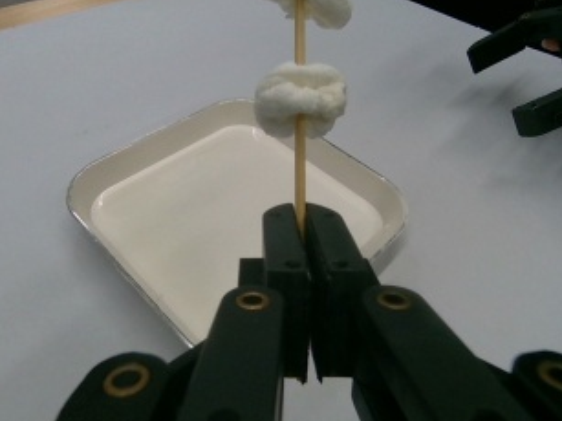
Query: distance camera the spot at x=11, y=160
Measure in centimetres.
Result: 24.1 cm
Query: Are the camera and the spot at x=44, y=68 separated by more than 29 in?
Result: No
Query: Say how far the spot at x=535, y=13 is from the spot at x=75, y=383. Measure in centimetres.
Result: 38.5 cm
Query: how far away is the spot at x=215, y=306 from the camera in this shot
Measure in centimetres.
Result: 19.3 cm
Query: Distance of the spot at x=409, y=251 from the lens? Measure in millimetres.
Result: 234 mm
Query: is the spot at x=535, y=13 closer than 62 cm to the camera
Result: Yes
